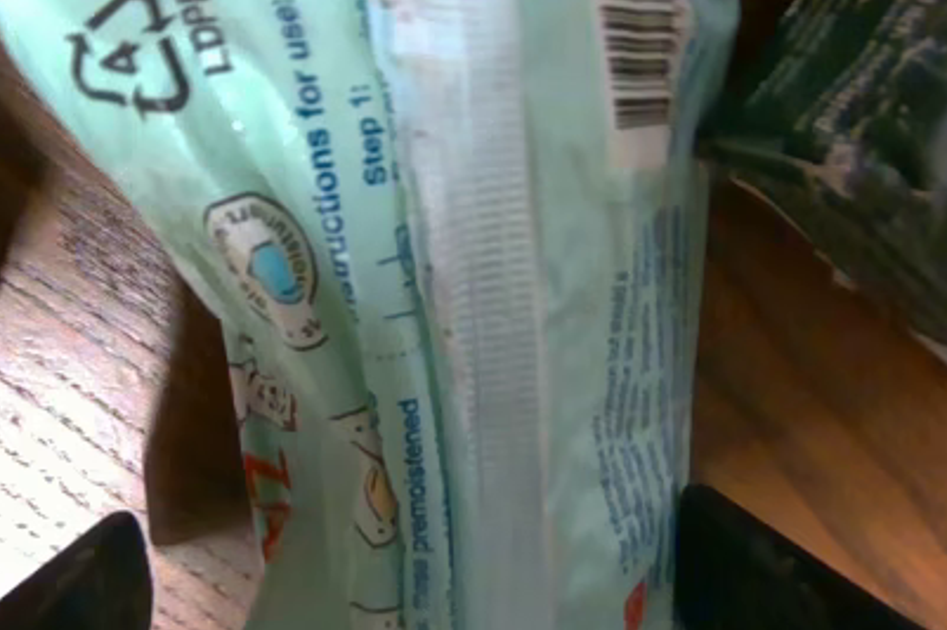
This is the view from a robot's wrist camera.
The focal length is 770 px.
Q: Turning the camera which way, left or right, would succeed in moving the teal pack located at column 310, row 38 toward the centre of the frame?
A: left
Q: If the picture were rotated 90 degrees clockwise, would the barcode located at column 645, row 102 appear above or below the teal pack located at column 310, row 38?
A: below
